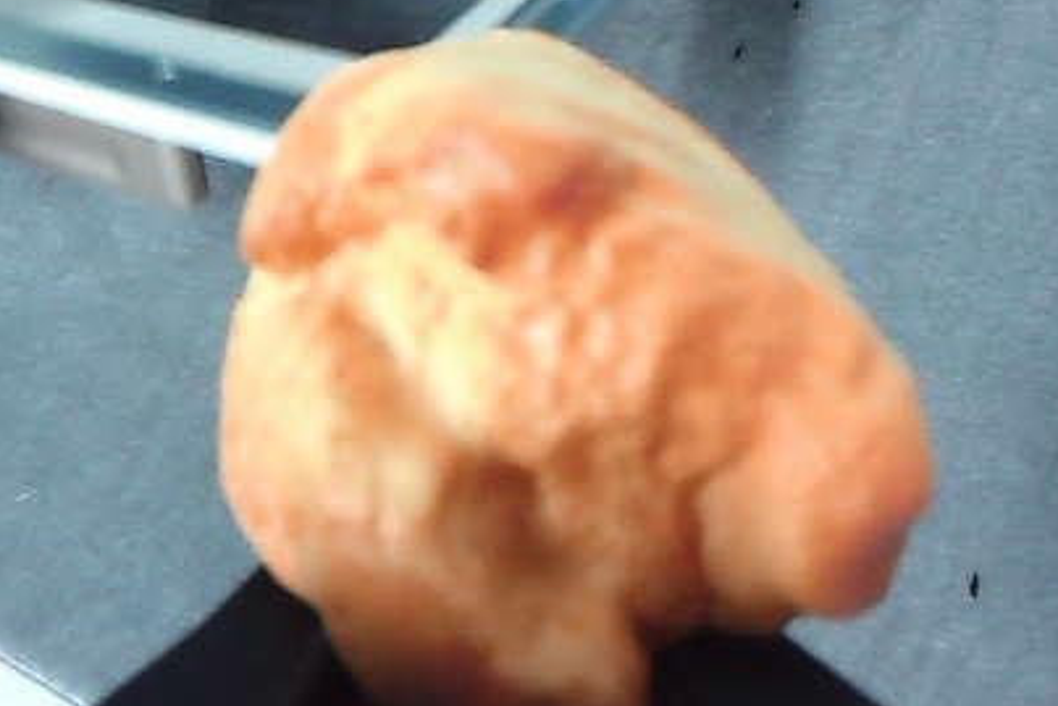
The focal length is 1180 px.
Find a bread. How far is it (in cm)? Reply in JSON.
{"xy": [536, 368], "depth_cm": 7.6}
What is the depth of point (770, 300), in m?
0.079
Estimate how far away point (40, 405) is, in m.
0.423
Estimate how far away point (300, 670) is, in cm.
7.9
